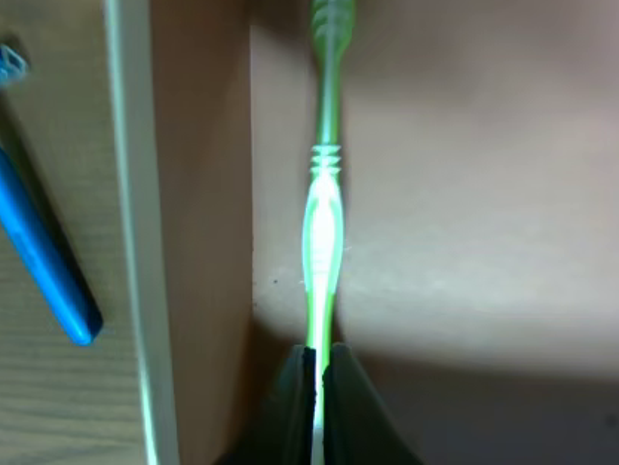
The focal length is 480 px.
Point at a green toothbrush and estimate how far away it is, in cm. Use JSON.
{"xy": [331, 3], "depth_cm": 14.8}
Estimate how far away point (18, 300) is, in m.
0.200
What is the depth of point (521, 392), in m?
0.186
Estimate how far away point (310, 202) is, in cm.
16.8
